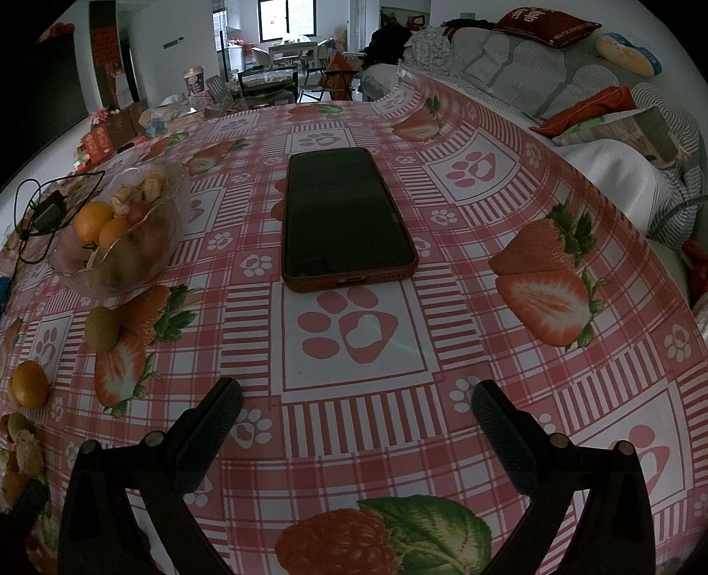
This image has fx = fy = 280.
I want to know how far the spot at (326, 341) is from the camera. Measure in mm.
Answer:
~124 mm
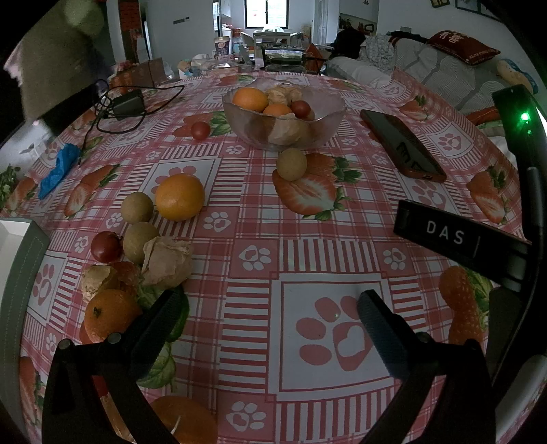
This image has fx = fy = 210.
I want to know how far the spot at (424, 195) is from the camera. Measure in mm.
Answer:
~165 mm
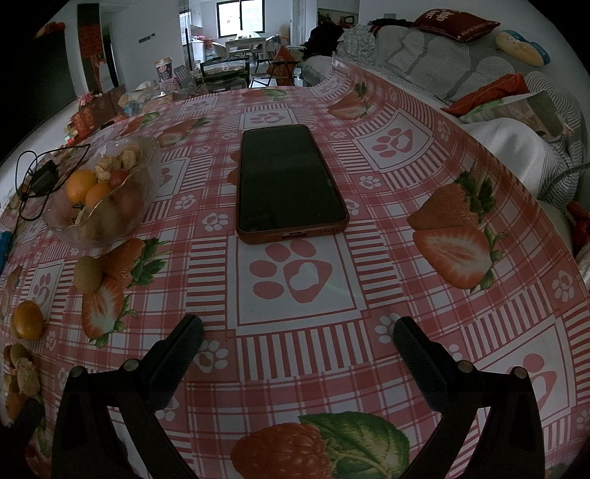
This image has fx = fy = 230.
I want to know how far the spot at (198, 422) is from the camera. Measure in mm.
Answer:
~79 mm
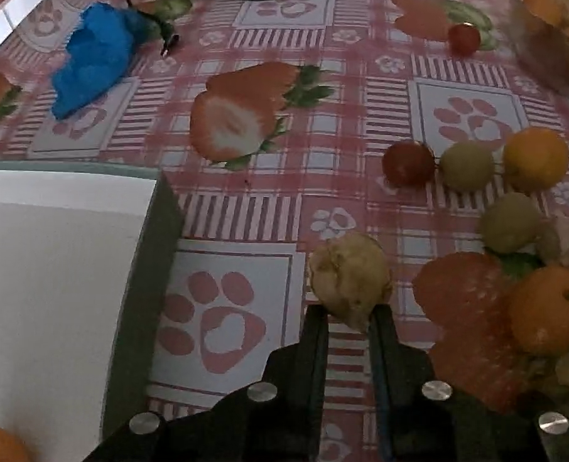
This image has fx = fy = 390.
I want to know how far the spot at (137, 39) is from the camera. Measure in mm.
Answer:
~251 mm
